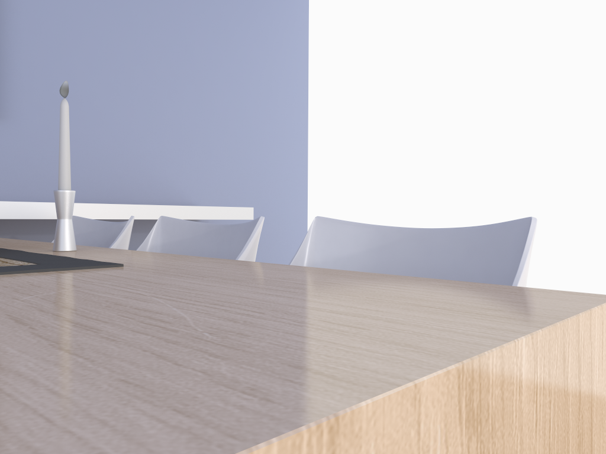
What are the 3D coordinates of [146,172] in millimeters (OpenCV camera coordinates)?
(-807, -279, 2706)

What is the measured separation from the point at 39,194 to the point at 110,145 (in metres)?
0.41

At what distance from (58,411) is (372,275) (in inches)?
19.1

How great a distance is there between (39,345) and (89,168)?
2396 millimetres

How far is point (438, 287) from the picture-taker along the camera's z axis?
54 cm

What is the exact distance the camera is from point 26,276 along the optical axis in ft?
1.99

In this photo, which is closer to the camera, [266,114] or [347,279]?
[347,279]

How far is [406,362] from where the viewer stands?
25 centimetres

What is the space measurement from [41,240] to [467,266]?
6.74 feet

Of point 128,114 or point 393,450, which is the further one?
point 128,114

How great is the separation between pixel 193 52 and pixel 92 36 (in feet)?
1.89

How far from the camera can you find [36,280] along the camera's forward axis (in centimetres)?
57

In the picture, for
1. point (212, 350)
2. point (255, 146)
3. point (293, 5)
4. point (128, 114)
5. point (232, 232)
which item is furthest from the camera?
point (293, 5)

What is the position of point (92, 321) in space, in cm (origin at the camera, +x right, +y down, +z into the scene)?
(-14, 6, 35)

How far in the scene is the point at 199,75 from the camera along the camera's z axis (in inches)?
115

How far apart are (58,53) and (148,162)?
25.4 inches

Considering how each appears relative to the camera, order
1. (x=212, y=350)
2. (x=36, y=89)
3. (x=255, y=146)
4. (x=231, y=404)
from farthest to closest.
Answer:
(x=255, y=146) > (x=36, y=89) > (x=212, y=350) > (x=231, y=404)

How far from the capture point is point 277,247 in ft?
11.1

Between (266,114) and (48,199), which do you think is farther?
(266,114)

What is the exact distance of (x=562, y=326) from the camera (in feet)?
1.19

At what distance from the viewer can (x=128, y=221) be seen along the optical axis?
1.58 m

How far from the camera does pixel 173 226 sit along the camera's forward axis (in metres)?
1.46

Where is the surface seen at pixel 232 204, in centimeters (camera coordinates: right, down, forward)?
(-42, -14, 311)
